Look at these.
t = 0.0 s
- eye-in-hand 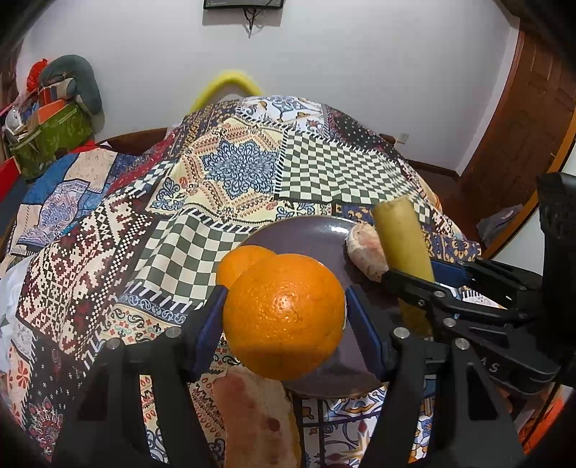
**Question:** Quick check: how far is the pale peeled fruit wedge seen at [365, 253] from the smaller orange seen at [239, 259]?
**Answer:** 122 mm

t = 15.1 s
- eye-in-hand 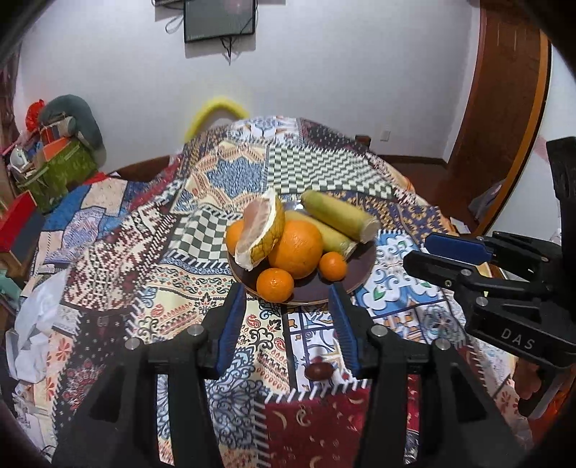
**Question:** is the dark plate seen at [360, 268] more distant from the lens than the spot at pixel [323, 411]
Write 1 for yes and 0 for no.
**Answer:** 1

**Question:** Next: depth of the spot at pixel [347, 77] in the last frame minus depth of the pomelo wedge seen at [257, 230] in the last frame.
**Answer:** 959 mm

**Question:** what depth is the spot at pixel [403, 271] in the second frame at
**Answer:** 260 mm

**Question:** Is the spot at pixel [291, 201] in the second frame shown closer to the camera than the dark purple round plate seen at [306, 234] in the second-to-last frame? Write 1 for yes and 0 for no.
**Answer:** 0

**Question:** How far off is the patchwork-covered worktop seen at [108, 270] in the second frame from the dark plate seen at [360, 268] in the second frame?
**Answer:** 353 mm

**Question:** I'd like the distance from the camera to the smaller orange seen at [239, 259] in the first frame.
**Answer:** 159 mm

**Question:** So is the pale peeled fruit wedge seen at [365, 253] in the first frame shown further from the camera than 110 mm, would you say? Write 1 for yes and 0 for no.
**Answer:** 1

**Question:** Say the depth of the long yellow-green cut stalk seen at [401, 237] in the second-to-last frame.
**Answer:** 139 mm

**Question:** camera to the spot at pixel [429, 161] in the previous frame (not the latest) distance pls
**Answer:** 1627 mm

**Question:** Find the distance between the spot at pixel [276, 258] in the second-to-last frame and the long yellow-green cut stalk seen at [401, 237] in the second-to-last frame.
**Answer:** 92 mm

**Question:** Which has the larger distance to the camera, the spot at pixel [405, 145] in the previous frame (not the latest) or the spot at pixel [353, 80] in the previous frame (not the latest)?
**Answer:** The spot at pixel [405, 145] in the previous frame (not the latest)

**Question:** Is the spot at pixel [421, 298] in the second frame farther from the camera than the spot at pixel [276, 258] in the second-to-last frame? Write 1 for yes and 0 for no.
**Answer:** 1

